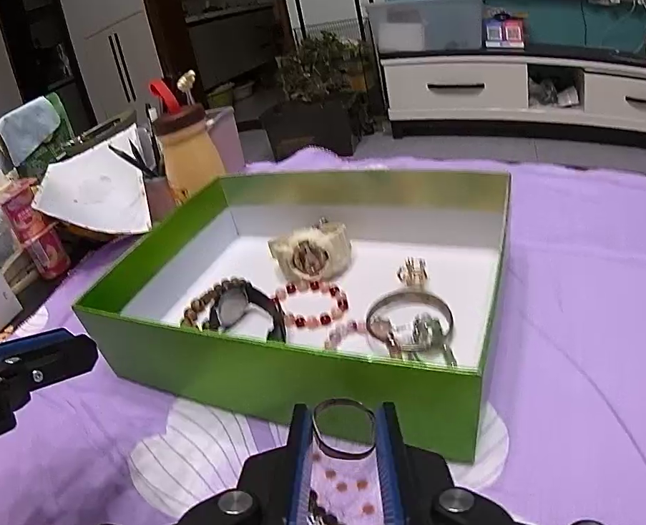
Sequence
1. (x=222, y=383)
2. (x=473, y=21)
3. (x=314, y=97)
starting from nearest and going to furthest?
(x=222, y=383) < (x=473, y=21) < (x=314, y=97)

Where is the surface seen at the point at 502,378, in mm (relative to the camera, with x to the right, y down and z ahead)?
(109, 69, 246)

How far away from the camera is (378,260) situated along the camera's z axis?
37.3 centimetres

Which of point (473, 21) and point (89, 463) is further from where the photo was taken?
point (473, 21)

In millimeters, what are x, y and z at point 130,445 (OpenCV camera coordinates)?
(-132, 120, 258)

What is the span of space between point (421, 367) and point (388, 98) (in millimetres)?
1807

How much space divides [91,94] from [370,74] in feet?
6.872

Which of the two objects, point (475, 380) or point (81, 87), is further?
point (81, 87)

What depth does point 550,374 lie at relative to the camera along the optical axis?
0.785 ft

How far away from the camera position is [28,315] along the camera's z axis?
1.444ft

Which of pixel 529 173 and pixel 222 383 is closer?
pixel 222 383

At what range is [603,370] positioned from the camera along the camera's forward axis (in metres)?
0.229

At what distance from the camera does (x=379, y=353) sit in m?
0.283

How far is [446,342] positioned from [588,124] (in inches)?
67.68

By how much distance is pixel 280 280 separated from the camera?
0.379 m

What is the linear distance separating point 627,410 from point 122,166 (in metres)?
0.598

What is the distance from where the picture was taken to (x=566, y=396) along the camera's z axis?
0.222m

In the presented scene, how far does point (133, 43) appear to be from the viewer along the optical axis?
7.862 feet

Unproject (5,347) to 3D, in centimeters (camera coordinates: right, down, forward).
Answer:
(-15.8, 3.7, 17.3)

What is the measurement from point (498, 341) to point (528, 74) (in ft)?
5.606

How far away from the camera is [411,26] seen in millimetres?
1605

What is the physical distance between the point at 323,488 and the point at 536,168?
17.25 inches

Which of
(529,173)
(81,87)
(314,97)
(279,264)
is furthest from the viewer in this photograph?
(81,87)
